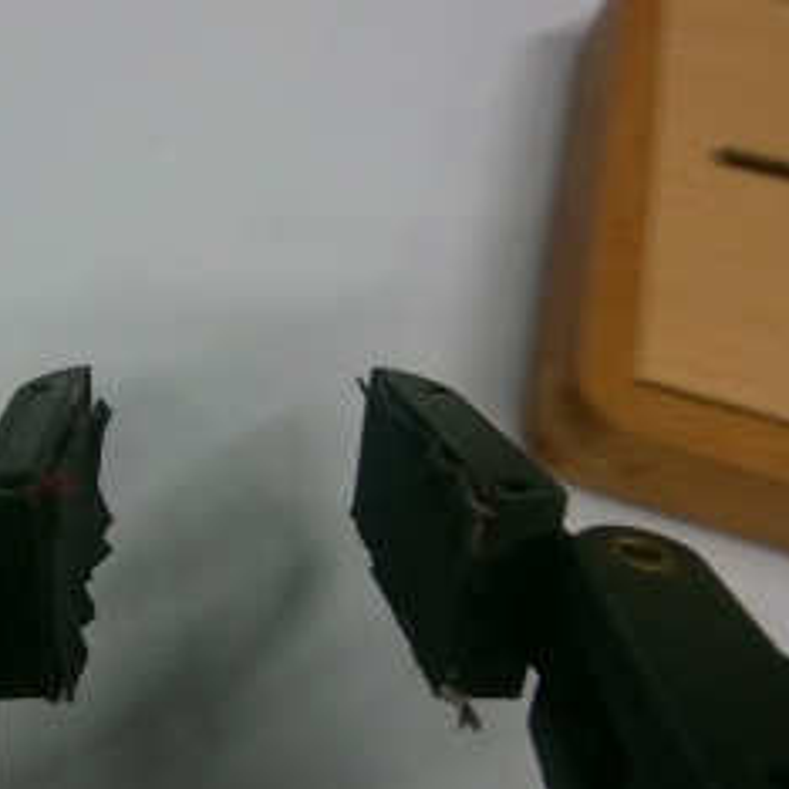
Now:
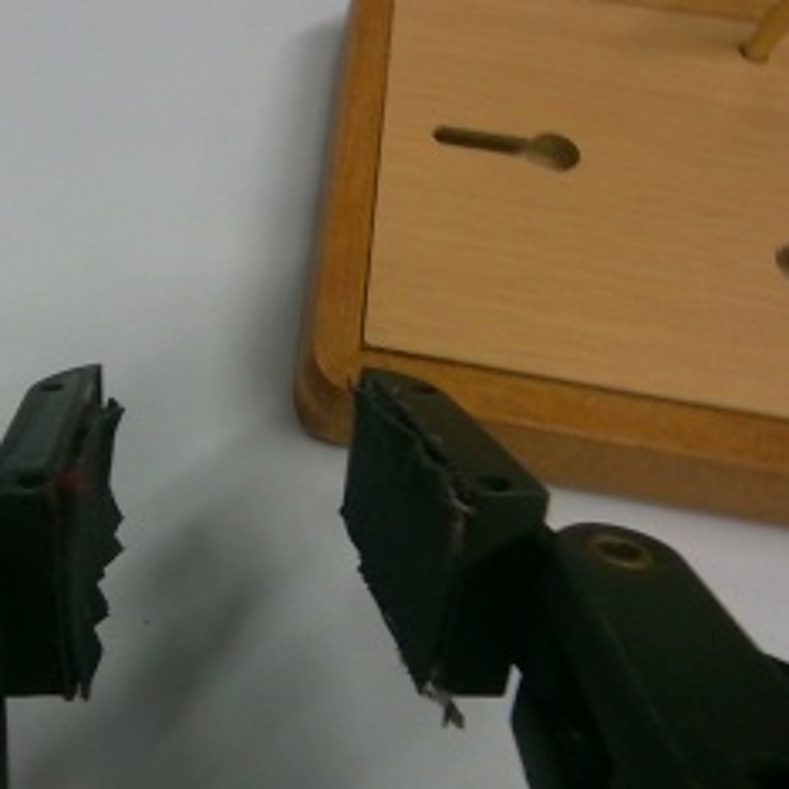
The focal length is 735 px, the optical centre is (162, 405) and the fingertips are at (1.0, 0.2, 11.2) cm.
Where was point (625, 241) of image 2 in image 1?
out of view
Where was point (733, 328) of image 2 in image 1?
out of view
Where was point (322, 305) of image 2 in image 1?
[586, 330]
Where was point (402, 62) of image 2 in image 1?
[676, 73]
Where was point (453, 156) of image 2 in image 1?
[738, 181]
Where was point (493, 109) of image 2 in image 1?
[784, 134]
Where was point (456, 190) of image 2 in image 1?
[742, 219]
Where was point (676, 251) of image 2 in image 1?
out of view
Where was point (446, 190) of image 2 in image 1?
[731, 218]
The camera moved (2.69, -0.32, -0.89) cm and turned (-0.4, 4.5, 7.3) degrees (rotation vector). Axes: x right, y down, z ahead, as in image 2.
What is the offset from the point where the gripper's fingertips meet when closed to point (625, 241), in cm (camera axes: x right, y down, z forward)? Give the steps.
Same point in image 1: out of view, so can't triangulate
Depth ≈ 13.2 cm
Right of the camera = (x − centre x) × depth / focal length = (625 − 162) × 13.2 / 735 = 8.3 cm
Down from the camera = (y − centre y) × depth / focal length = (241 − 405) × 13.2 / 735 = -2.9 cm
From the fingertips = (right, down, depth) − fingertips = (8.3, -2.9, 13.2) − (1.0, 0.2, 11.2) = (7.3, -3.1, 2.0) cm
Between the fingers? no
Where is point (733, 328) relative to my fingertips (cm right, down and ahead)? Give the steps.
Same point in image 1: out of view, so can't triangulate
Depth ≈ 12.3 cm
Right of the camera = (x − centre x) × depth / focal length = (733 − 162) × 12.3 / 735 = 9.6 cm
Down from the camera = (y − centre y) × depth / focal length = (328 − 405) × 12.3 / 735 = -1.3 cm
From the fingertips = (right, down, depth) − fingertips = (9.6, -1.3, 12.3) − (1.0, 0.2, 11.2) = (8.6, -1.5, 1.1) cm
Between the fingers? no
